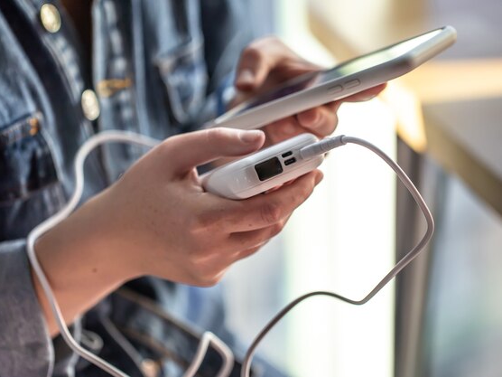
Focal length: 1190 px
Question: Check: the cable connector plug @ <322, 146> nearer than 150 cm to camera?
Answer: yes

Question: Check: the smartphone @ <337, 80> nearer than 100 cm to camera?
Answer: yes

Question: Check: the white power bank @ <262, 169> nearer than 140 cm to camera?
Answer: yes

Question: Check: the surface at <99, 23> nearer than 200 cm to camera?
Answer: yes

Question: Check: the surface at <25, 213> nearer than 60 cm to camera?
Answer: no

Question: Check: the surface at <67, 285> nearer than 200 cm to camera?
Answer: yes

